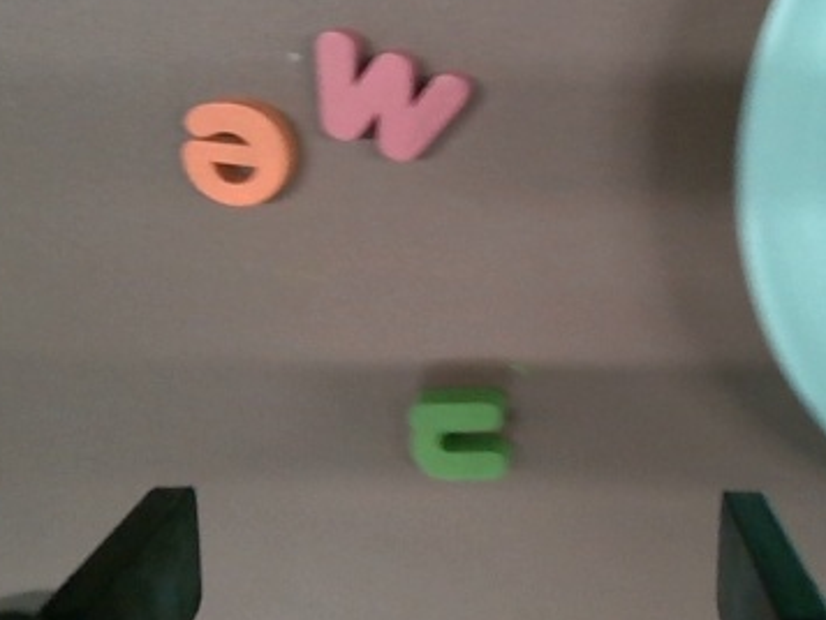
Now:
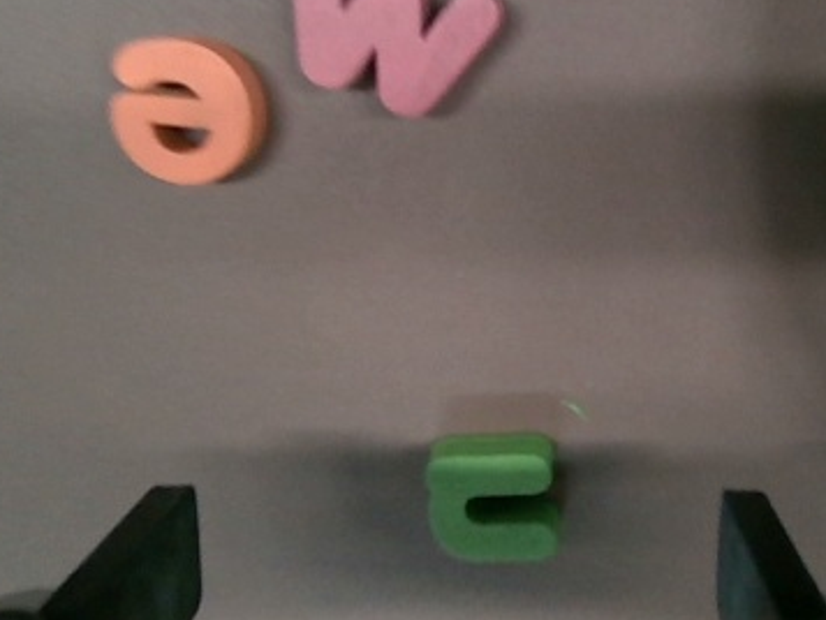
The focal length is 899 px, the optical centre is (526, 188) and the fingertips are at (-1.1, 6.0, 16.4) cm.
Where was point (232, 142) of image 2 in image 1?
[271, 176]
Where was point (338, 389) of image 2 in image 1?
[345, 352]
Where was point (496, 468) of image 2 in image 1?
[460, 412]
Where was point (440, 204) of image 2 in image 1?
[422, 221]
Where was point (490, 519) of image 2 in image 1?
[457, 449]
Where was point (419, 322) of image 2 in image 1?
[405, 305]
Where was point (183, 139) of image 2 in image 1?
[235, 174]
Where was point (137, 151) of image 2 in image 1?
[201, 182]
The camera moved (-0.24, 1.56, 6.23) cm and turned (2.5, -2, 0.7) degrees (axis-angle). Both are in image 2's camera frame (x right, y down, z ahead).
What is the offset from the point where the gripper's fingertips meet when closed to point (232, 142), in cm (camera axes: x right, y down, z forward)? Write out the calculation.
Same point in image 1: (271, 176)
Lens distortion: small
Without the rotation = (271, 176) rotated by (-2.5, 2, -0.7) degrees = (305, 218)
Disparity in y = 218 - 142 = 76 px
Pixels from centre = 218 - 188 = 30 px
Depth = (focal length * move down - pixels from centre * move ahead) / disparity = (899 * 1.56 - 30 * 6.23) / 76 = (1402.44 - 186.9) / 76 = 1215.54 / 76 = 16.0 cm
Right of the camera = (x - centre x) * depth / focal length = (232 - 526) * 16.0 / 899 = -5.2 cm
Down from the camera = (y - centre y) * depth / focal length = (142 - 188) * 16.0 / 899 = -0.8 cm
From the fingertips = (right, down, depth) - fingertips = (-5.2, -0.8, 16.0) - (-1.1, 6.0, 16.4) = (-4.1, -6.8, -0.4) cm
Is that point where the fingertips would close? no
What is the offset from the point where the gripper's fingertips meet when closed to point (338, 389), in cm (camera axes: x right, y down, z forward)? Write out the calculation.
Same point in image 1: (345, 352)
Lens distortion: small
Without the rotation = (345, 352) rotated by (-2.5, 2, -0.7) degrees = (378, 394)
Disparity in x = 378 - 338 = 40 px
Pixels from centre = 378 - 526 = -148 px
Depth = (focal length * move right - pixels from centre * move ahead) / disparity = (899 * (-0.24) - (-148) * 6.23) / 40 = (-215.76 - (-922.04)) / 40 = 706.28 / 40 = 17.7 cm
Right of the camera = (x - centre x) * depth / focal length = (338 - 526) * 17.7 / 899 = -3.7 cm
Down from the camera = (y - centre y) * depth / focal length = (389 - 188) * 17.7 / 899 = 4.0 cm
From the fingertips = (right, down, depth) - fingertips = (-3.7, 4.0, 17.7) - (-1.1, 6.0, 16.4) = (-2.6, -2.0, 1.3) cm
Is that point where the fingertips would close? no
